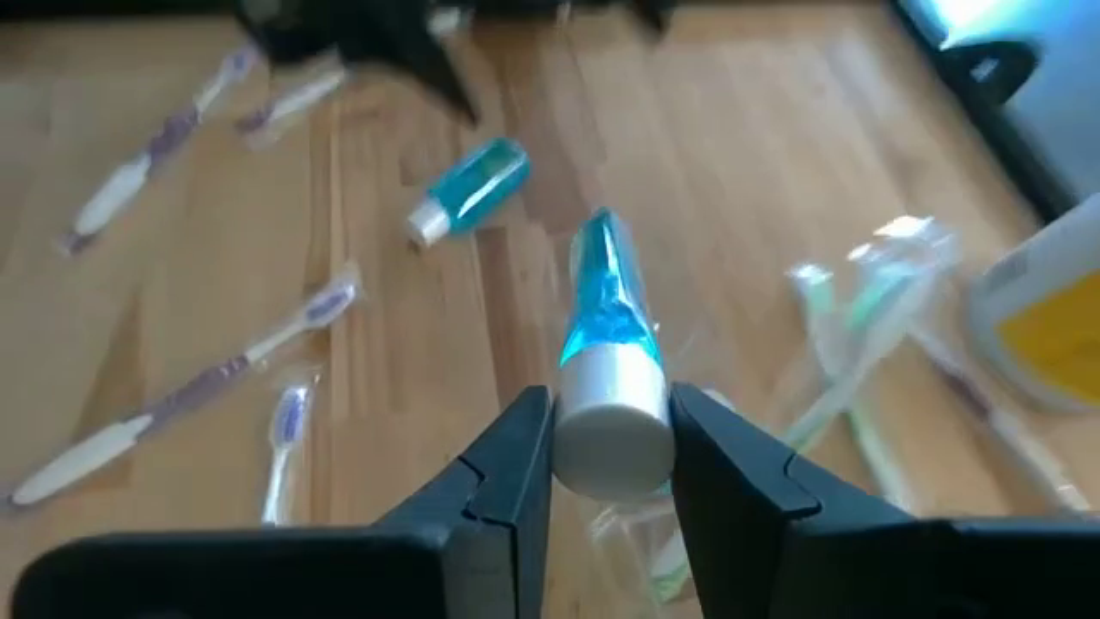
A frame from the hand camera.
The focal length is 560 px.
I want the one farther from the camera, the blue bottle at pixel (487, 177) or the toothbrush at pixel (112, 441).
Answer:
The blue bottle
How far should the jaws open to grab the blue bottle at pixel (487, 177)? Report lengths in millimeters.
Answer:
Approximately 37mm
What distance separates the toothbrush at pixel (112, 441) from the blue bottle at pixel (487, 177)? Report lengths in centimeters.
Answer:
Approximately 24.0cm
